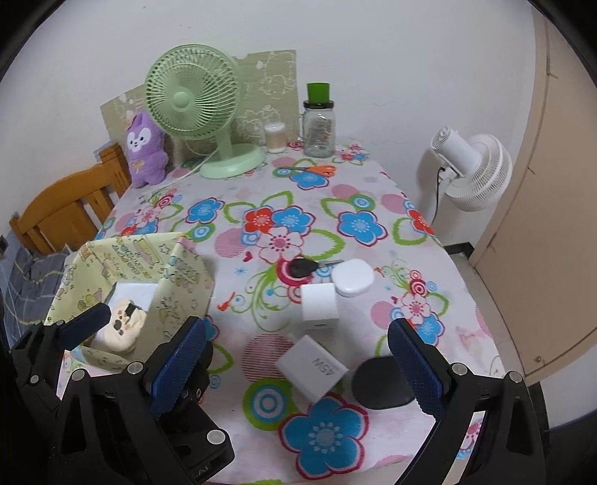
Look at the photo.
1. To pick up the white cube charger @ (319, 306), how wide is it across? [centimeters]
3.8 centimeters
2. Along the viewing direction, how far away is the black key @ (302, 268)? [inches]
11.9 inches
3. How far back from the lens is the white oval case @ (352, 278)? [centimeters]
27.0 centimeters
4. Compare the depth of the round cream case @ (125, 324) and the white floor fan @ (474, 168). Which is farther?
the white floor fan
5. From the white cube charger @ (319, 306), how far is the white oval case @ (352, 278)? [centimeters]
5.8 centimeters
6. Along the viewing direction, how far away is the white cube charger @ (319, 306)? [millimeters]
241 millimeters
